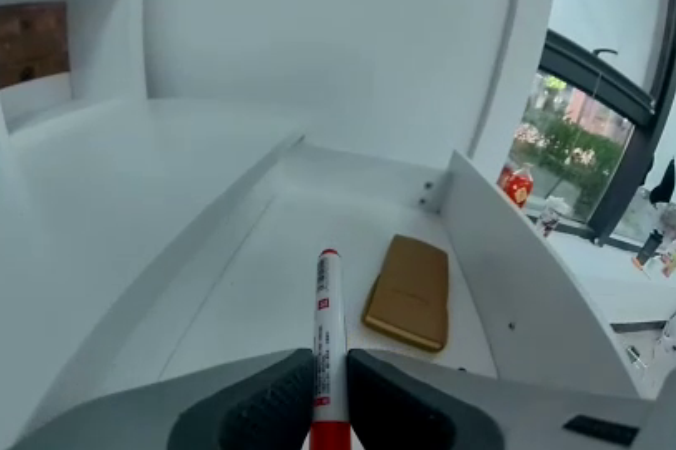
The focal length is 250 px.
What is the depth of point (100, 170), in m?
0.150
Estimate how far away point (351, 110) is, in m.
0.539
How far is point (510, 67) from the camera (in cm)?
43.2
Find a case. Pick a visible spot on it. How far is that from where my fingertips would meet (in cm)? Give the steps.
Where the fingertips would meet: pixel (343, 341), depth: about 11.0 cm
Case: pixel (409, 293), depth: about 23.8 cm
Forward = object depth - fingertip depth = 23.8 - 11.0 = 12.8 cm
Right of the fingertips: about 7.4 cm
Down from the fingertips: about 1.3 cm
Straight-line distance = sqrt(forward^2 + right^2 + down^2) = sqrt(12.8^2 + 7.4^2 + 1.3^2) = 14.8 cm
